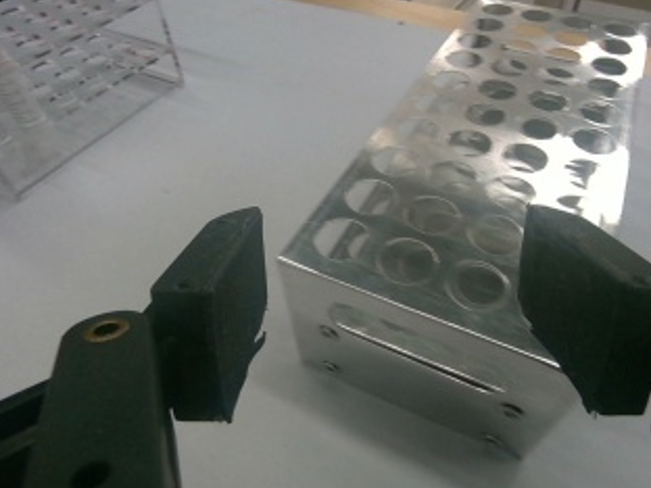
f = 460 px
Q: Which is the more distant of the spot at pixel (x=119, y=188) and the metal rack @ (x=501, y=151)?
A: The spot at pixel (x=119, y=188)
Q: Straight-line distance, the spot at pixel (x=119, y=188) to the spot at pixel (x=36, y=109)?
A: ~68 mm
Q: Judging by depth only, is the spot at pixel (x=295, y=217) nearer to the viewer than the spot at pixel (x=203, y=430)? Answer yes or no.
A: No
